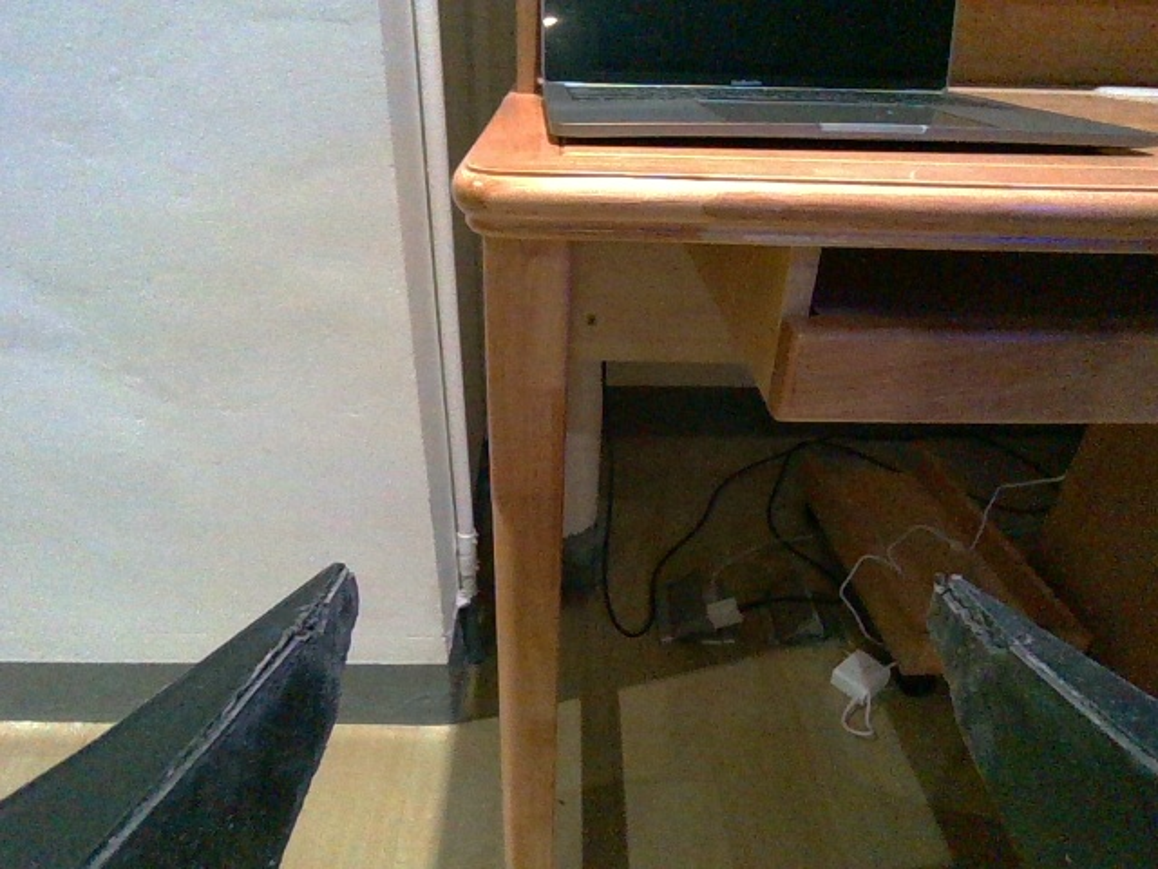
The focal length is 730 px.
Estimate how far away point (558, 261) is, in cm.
31.1
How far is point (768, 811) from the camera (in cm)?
84.3
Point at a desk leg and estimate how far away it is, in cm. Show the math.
Position in the image: (532, 544)
Endpoints: (494, 553), (561, 553)
Size in pixels = 561 - 494 = 67 px
True size ~ 3.7 cm
Distance from the camera = focal length * true size / size in pixels = 730 * 3.7 / 67 = 40.3 cm
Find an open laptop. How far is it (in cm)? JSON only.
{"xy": [795, 73], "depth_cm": 52.7}
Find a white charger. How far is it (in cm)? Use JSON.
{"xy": [856, 681], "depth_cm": 98.1}
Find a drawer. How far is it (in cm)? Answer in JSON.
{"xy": [958, 362], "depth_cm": 32.0}
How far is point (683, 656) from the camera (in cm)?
104.6
